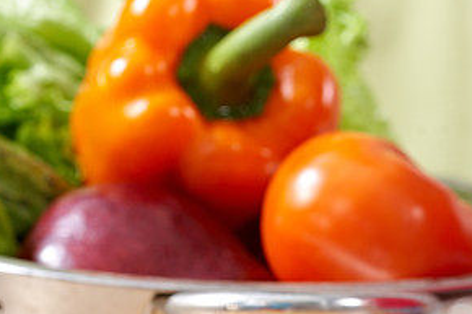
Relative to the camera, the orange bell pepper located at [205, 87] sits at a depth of 37.8 in.
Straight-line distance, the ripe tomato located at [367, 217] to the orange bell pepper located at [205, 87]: 4.3 in.
